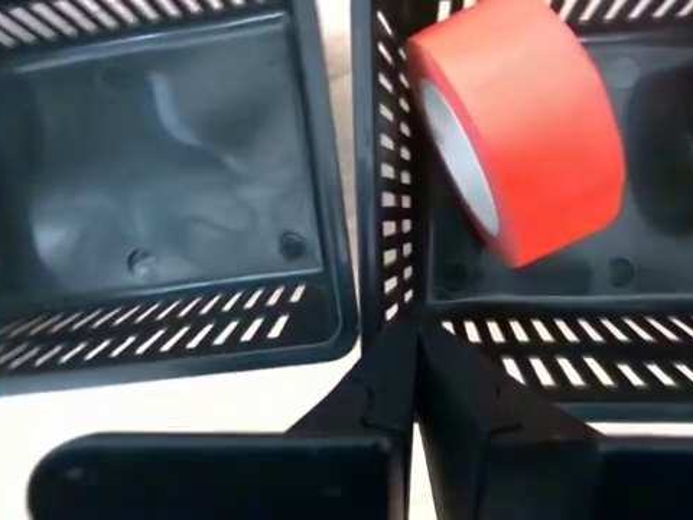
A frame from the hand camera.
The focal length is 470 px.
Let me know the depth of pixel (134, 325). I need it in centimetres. 14.7
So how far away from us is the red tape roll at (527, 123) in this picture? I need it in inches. 3.4
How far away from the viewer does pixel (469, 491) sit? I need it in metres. 0.067
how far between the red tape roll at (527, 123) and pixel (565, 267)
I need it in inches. 2.9
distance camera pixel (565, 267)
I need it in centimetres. 14.5
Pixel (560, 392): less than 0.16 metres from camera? Yes
